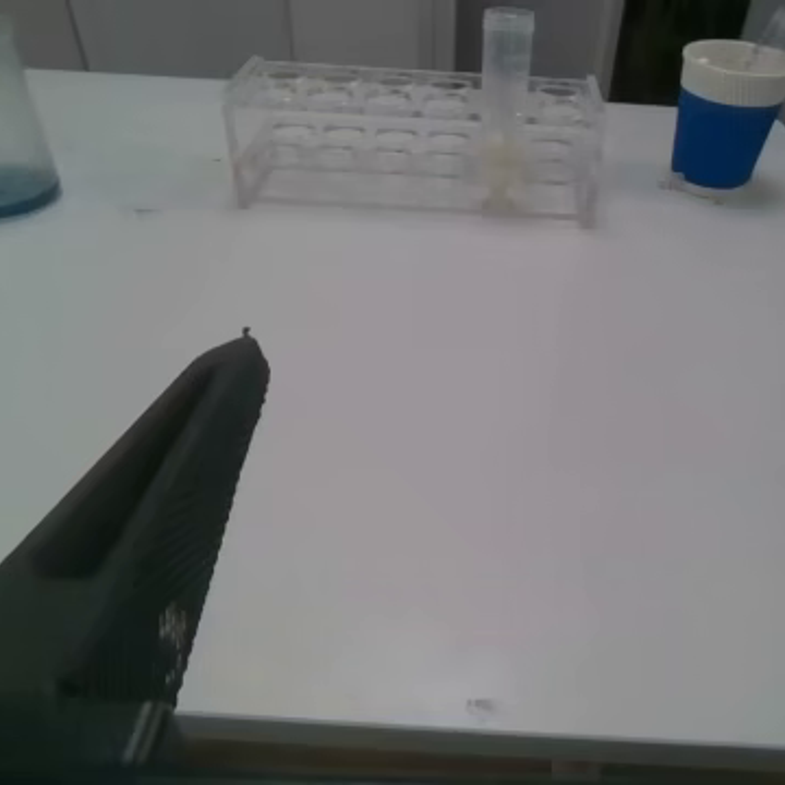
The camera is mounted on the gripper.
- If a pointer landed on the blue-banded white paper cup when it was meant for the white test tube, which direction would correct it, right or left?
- left
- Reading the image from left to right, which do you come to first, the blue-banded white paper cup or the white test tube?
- the white test tube
